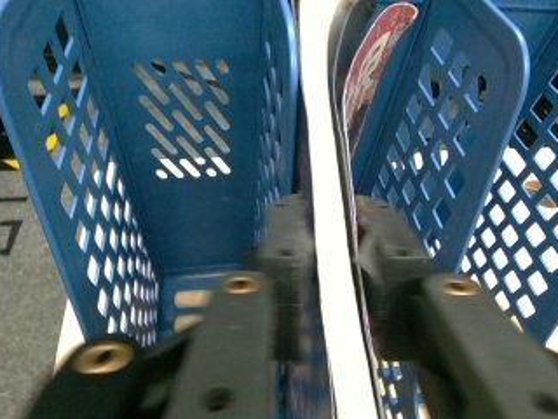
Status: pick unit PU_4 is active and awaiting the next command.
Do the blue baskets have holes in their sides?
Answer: Yes, they do.
What's the distance from my viewpoint to the point at column 323, row 210 in centimeters?
Answer: Around 8.5 cm.
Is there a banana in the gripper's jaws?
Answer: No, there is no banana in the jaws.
distance from camera to the spot at pixel column 494, row 27 in centimeters?
Answer: 13.9 cm, roughly.
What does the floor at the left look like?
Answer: Grey and speckled
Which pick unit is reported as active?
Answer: PU_4
depth of the spot at pixel column 196, row 51
In centimeters, please.
Answer: 19.3 cm.
